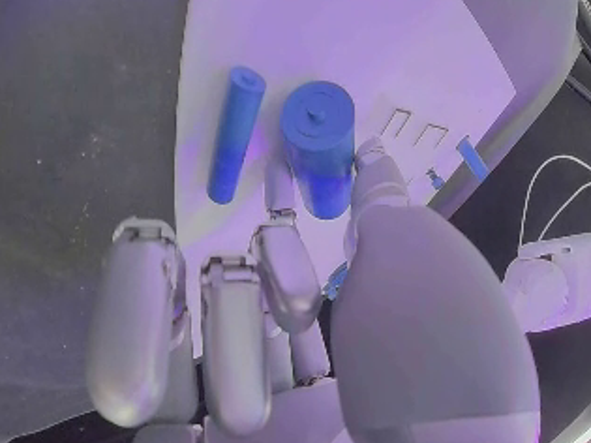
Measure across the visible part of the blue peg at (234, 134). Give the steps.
Actual size ≈ 4.9 cm
Endpoints: (219, 203), (250, 70)
Size in the image = √((250 − 219)² + (203 − 70)²) = 137 px
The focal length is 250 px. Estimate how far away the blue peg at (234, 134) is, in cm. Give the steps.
Distance = focal length × actual size ÷ size in the image = 250 × 4.9 ÷ 137 = 8.9 cm
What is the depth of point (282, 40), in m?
0.086
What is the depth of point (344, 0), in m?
0.086
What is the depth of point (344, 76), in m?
0.117
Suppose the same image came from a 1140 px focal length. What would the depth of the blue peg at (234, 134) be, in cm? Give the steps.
Distance = focal length × actual size ÷ size in the image = 1140 × 4.9 ÷ 137 = 40.8 cm
